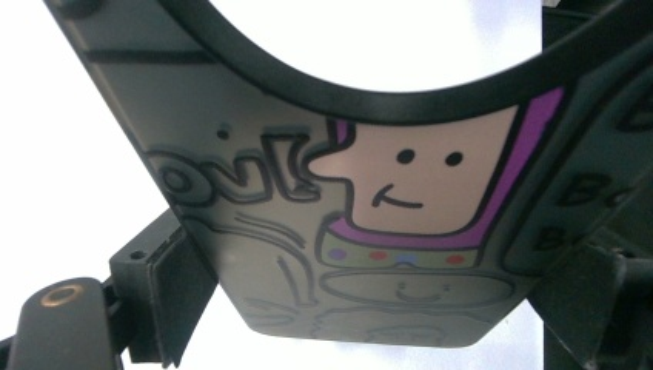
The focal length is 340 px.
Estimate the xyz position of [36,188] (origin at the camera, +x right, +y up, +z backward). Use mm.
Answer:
(-133, -2, -152)

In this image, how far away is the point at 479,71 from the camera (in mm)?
158

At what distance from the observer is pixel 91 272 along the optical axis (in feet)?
0.48

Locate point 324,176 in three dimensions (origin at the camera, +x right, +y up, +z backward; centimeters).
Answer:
(0.0, 0.1, -4.8)

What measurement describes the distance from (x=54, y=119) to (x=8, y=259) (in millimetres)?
66

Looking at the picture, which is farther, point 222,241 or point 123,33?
point 222,241

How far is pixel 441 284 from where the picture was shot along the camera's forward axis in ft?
0.24

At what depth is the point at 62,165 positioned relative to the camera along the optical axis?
0.502ft

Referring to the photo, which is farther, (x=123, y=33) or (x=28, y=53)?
(x=28, y=53)

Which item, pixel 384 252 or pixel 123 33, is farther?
pixel 384 252

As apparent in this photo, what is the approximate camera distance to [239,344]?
143mm

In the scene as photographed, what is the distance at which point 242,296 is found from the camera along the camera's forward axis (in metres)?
0.09

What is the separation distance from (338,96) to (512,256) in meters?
0.05

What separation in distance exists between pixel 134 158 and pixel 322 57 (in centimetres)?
10.1

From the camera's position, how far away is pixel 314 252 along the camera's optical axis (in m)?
0.07

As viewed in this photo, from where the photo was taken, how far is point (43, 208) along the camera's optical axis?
5.93 inches

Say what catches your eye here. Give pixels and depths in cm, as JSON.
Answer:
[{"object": "phone case", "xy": [370, 224], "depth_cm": 5.6}]

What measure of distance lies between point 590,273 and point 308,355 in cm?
11.4
